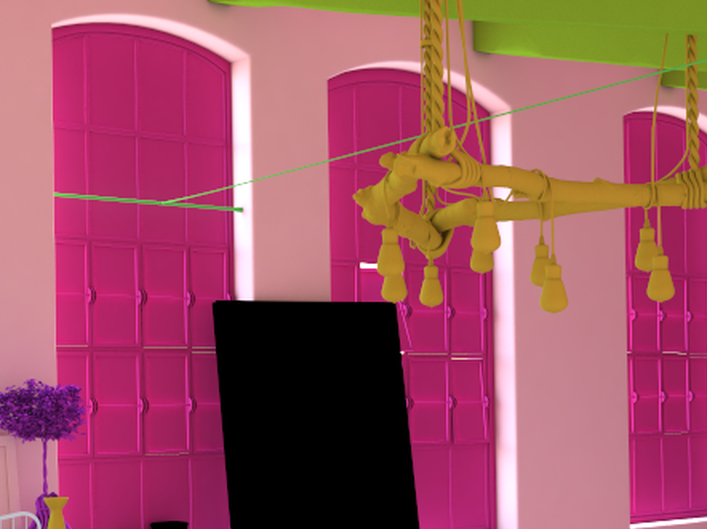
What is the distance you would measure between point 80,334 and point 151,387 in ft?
1.68

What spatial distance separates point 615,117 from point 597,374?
1802 millimetres

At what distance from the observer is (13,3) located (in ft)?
23.8

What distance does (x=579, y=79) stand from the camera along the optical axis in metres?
9.83

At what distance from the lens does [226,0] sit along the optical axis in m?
7.83

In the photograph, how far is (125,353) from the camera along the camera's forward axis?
7690mm

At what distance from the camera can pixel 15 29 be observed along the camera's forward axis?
285 inches

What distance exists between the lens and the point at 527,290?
9.35 meters

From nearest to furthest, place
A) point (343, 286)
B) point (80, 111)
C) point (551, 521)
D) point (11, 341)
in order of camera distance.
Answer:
1. point (11, 341)
2. point (80, 111)
3. point (343, 286)
4. point (551, 521)

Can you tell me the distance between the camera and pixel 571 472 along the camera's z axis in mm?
9481

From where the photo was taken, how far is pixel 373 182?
890 cm

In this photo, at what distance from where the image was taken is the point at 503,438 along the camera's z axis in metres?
9.28

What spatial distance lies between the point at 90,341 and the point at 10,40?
1603 millimetres

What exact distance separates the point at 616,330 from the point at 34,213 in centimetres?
440

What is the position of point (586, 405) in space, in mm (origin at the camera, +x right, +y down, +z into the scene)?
(1579, 958, 9621)

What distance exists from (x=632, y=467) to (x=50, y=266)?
4.85 meters

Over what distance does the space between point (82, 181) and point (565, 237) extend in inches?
138

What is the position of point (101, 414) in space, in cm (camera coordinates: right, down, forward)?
(-136, 81, 757)

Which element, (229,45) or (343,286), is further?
(343,286)

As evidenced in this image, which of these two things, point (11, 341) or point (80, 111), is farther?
point (80, 111)

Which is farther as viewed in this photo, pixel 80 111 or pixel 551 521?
pixel 551 521

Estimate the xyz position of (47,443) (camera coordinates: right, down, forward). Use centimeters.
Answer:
(-156, 91, 713)

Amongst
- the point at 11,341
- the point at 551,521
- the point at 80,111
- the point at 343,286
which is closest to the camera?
the point at 11,341
